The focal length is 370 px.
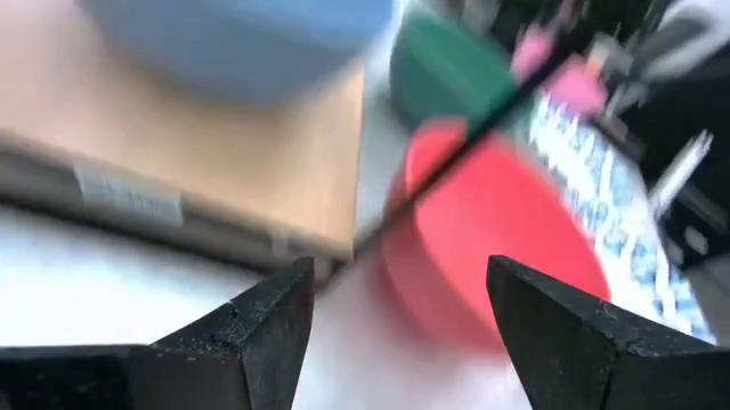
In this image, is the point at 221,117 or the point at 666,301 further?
the point at 666,301

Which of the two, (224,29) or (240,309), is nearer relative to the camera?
(240,309)

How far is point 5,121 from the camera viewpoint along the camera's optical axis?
0.14 meters

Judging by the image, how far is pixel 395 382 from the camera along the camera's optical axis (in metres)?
0.20

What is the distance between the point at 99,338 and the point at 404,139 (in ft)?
0.87

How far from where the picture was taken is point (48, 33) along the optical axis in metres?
0.17

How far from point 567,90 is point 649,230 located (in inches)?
9.72

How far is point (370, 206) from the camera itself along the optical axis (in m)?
0.27

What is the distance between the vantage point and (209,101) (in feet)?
0.62

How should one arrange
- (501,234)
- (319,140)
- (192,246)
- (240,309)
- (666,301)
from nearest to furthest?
(240,309) → (192,246) → (319,140) → (501,234) → (666,301)

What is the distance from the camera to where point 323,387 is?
0.18m

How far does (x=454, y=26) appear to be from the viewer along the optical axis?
40.2cm

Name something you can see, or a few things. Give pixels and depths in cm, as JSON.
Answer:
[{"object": "red bowl", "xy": [491, 238], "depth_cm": 27.3}]

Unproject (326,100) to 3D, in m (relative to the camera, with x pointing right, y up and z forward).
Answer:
(-0.027, 0.070, 0.237)

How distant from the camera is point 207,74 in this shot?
152 millimetres

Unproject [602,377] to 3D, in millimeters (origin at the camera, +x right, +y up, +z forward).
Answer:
(40, -28, 62)

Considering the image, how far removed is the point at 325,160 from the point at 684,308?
0.52 metres
